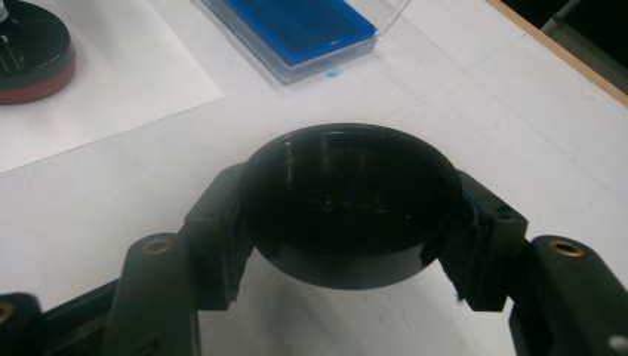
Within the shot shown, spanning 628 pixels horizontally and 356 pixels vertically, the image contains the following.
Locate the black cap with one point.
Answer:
(348, 203)

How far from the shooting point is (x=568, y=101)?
0.938 ft

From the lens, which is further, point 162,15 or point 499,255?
point 162,15

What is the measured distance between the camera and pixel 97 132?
0.141 metres

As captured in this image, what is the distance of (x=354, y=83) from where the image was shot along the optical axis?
0.697ft

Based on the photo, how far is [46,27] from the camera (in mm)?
139

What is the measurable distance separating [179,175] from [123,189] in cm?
2.2

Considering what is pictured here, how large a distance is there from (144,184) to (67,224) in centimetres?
3.0

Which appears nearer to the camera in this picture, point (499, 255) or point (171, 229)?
point (499, 255)

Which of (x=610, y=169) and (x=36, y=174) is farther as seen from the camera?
(x=610, y=169)

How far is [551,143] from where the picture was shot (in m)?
0.243

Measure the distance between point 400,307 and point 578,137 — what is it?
9.17 inches

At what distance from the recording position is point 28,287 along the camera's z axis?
10.5 cm

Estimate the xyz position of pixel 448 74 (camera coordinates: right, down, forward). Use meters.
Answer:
(0.107, -0.082, 0.252)

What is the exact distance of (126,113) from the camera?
0.151 meters

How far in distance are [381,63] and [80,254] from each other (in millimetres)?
211

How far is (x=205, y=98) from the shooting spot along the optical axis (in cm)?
16.9

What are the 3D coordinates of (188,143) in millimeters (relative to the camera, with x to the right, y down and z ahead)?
(-59, -17, 152)
